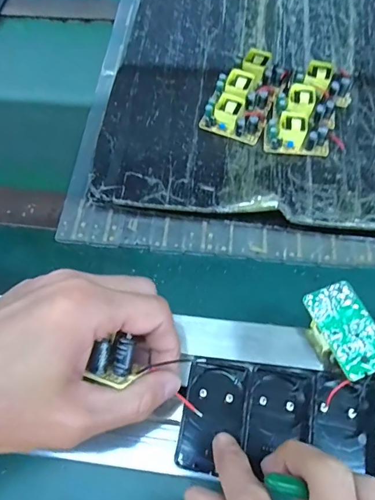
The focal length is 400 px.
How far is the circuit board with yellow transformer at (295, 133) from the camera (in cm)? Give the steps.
Edge pixels: (263, 139), (344, 145)
Physical size ≈ 8.1 cm
Size in the image = √((344 - 263)² + (145 - 139)²) = 81 px
Distance from the camera = focal length · physical size / size in the image = 400 · 8.1 / 81 = 40.0 cm
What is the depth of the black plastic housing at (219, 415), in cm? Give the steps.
Edge pixels: (223, 361), (203, 473)
Physical size ≈ 8.1 cm
Size in the image = √((223 - 203)² + (473 - 361)²) = 114 px
Distance from the camera = focal length · physical size / size in the image = 400 · 8.1 / 114 = 28.4 cm
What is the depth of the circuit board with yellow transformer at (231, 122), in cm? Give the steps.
Edge pixels: (202, 116), (259, 137)
Physical size ≈ 6.3 cm
Size in the image = √((259 - 202)² + (137 - 116)²) = 61 px
Distance from the camera = focal length · physical size / size in the image = 400 · 6.3 / 61 = 41.3 cm
